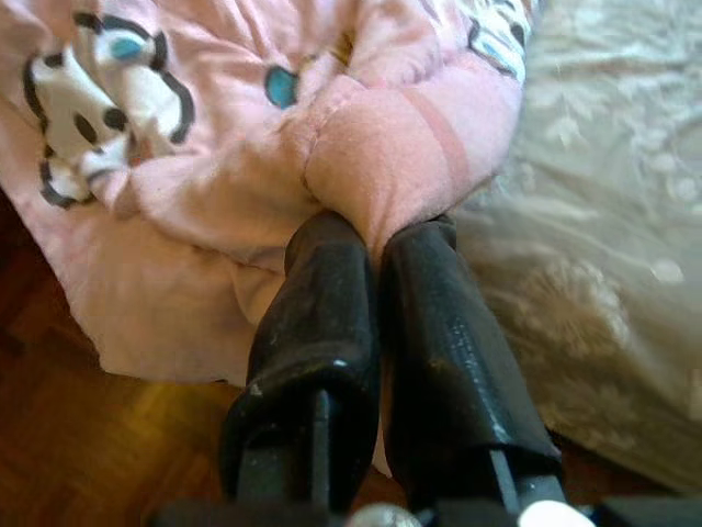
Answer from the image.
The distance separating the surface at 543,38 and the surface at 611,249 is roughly 202 mm.
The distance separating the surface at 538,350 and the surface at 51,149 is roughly 441 mm.
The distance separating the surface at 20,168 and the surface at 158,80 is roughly 136 mm.
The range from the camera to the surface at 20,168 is 353 mm.
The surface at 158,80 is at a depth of 329 mm.
